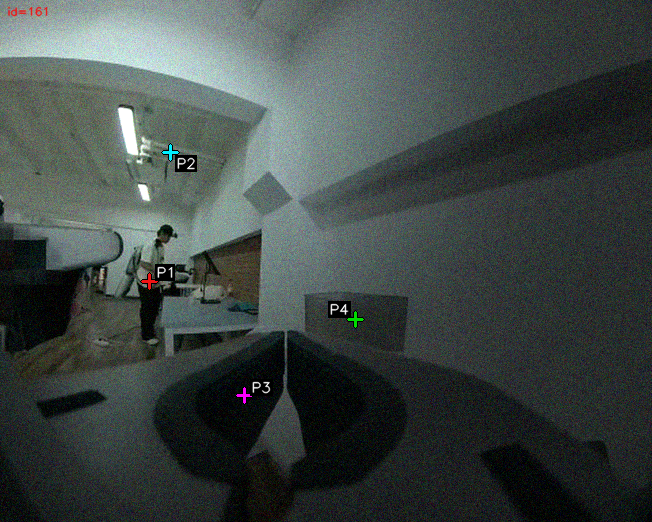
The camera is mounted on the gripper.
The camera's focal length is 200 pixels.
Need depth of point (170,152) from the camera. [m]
2.166 m
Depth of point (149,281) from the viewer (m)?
2.189 m
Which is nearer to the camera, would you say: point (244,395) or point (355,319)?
point (244,395)
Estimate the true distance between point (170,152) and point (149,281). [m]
1.919 m
